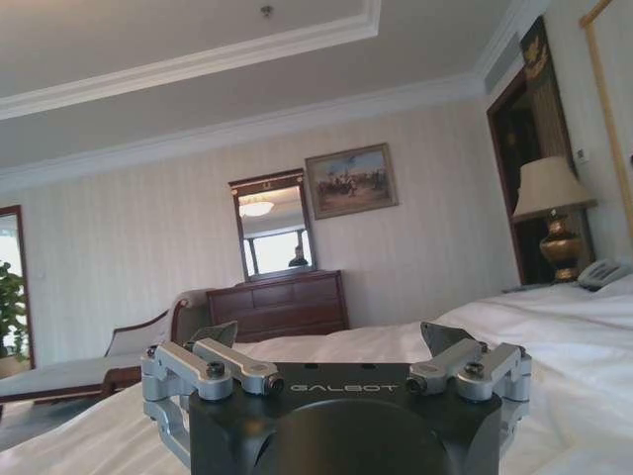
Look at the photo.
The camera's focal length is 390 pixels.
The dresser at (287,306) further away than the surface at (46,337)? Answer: No.
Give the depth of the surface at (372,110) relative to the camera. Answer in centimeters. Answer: 356.8 centimeters or so.
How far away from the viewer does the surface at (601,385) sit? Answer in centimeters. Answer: It's 60.8 centimeters away.
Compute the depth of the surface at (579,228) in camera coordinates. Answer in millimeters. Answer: Around 2292 millimeters.
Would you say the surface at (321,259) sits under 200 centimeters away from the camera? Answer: No.
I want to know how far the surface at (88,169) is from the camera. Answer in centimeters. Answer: Maybe 383.0 centimeters.
